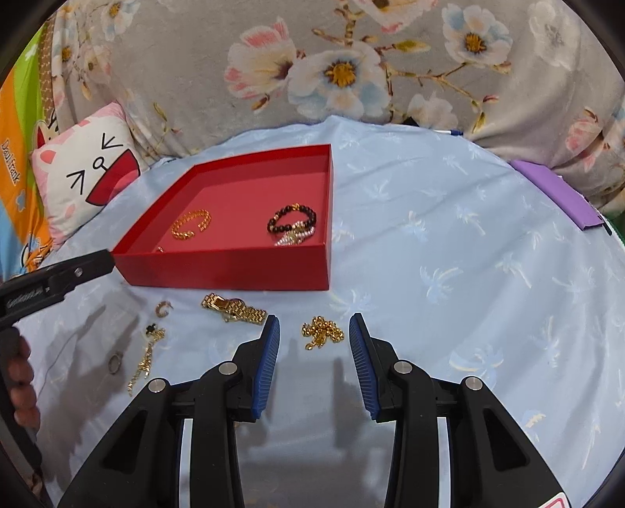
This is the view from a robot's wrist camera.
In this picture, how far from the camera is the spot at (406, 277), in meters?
~0.202 m
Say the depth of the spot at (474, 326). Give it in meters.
~0.153 m
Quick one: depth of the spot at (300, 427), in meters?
~0.123 m
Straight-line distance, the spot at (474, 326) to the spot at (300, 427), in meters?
~0.145 m
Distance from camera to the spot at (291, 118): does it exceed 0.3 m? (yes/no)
Yes
